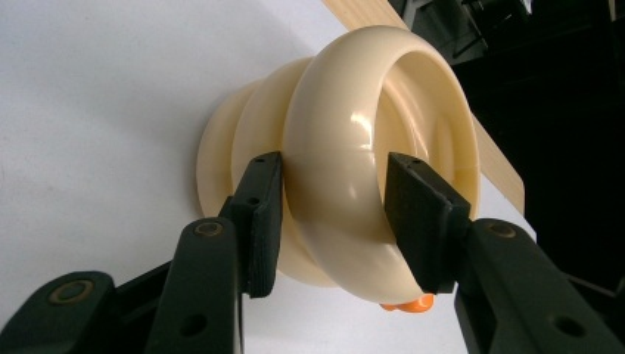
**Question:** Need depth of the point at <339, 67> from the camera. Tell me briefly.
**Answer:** The estimated depth of the point at <339, 67> from the camera is 3.9 in.

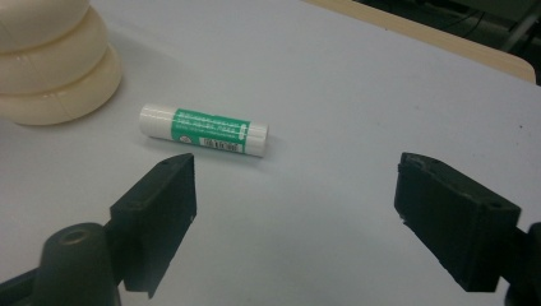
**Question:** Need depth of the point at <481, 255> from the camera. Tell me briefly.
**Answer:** The estimated depth of the point at <481, 255> from the camera is 2.6 in.

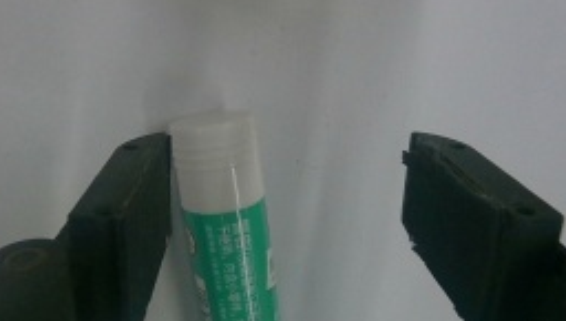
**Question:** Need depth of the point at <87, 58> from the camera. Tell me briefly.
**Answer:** The estimated depth of the point at <87, 58> from the camera is 5.3 in.

